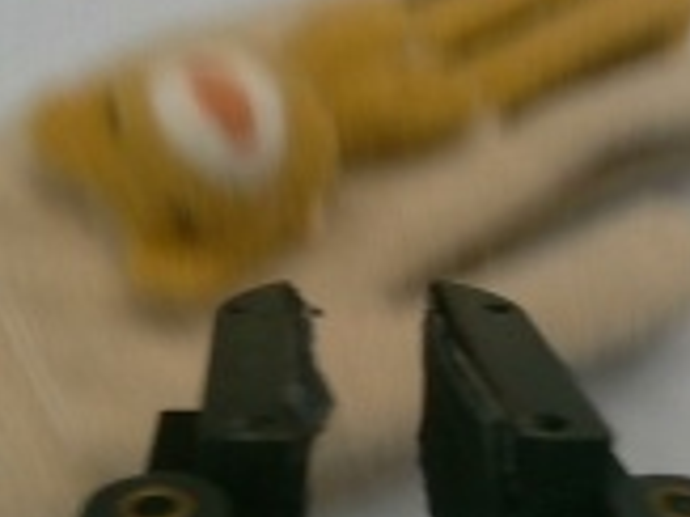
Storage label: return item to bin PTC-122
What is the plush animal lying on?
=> It is lying on a beige, fabric-like item.
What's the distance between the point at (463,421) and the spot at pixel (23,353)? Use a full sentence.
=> Measured point to point, the point at (463,421) and the spot at pixel (23,353) are 121 mm apart.
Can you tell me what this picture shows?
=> A blurry close-up shows a yellow stuffed animal with a white muzzle on beige fabric, with two dark gripper jaws in front.
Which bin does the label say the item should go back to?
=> Bin PTC-122
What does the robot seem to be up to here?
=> It seems to be moving its open gripper near a soft toy, perhaps to pick it up.
